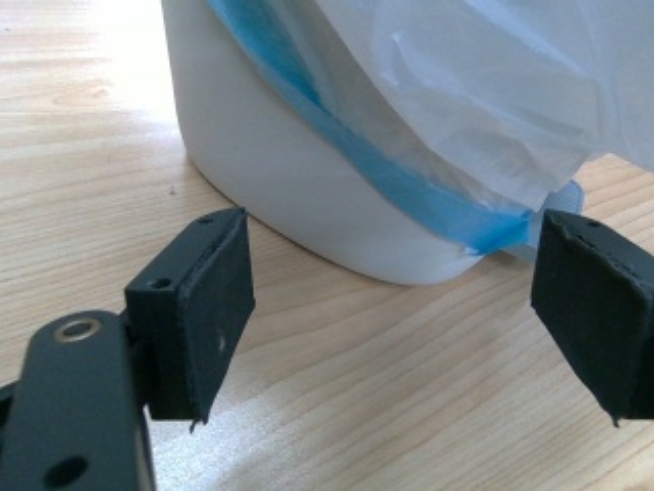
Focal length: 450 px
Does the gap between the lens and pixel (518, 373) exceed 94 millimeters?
Yes
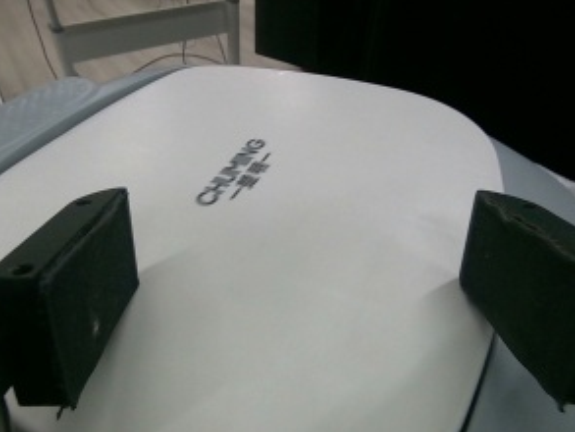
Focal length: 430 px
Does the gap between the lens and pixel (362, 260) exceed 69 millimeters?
Yes
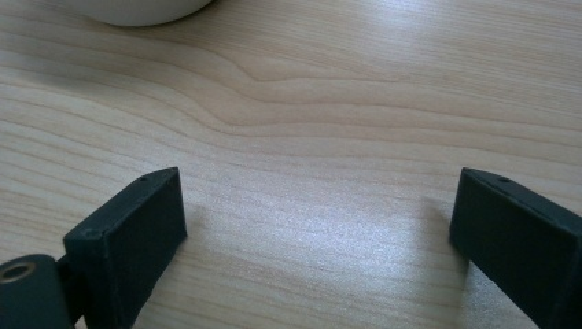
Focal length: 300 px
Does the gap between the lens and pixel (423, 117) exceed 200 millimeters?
No
